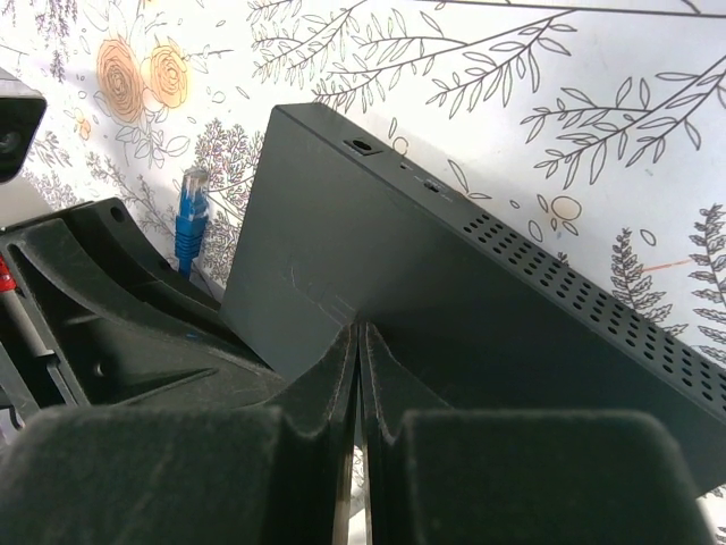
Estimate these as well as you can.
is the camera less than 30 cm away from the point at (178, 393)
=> yes
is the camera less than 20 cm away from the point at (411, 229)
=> yes
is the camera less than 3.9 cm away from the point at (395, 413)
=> no
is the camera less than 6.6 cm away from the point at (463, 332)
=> no
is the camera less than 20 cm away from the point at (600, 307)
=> yes
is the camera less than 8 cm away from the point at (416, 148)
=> no
